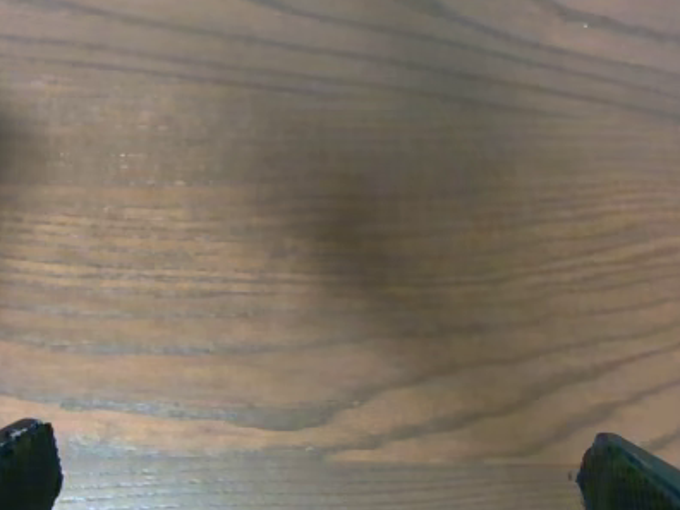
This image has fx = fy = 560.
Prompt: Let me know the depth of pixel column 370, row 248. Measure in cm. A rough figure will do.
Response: About 29 centimeters

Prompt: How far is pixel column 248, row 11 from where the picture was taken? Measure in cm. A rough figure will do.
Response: About 31 centimeters

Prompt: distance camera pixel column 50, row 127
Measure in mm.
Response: About 279 millimeters

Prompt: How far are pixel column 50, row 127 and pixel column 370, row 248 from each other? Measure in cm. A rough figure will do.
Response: About 17 centimeters

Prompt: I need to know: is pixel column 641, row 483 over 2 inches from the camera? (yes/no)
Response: Yes

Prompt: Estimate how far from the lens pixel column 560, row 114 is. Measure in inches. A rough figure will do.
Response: About 13 inches

